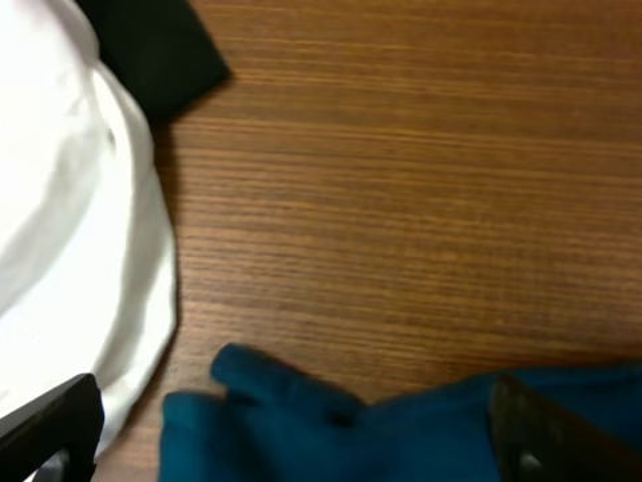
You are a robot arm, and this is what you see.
Lining up the fingers on the white garment near (22, 248) means moving them 3 inches left and 0 inches up.
To face the dark cloth near (161, 58) head-on, the arm should shift in its camera frame up.
With respect to the fingers, the dark cloth near (161, 58) is located on the left.
